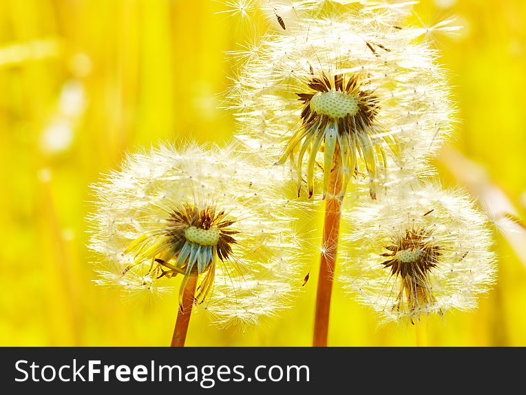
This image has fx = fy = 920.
What's the z-distance of the dandelion stem at (328, 254) from the camera?
16.8 centimeters
